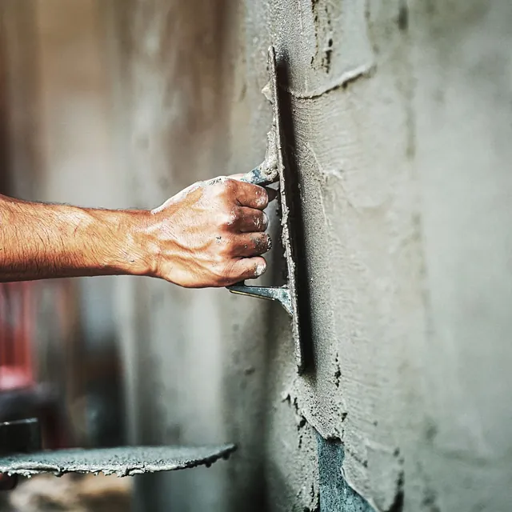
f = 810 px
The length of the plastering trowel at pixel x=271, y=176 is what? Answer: 28.0 cm
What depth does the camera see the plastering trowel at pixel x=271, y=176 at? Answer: 72.7 cm
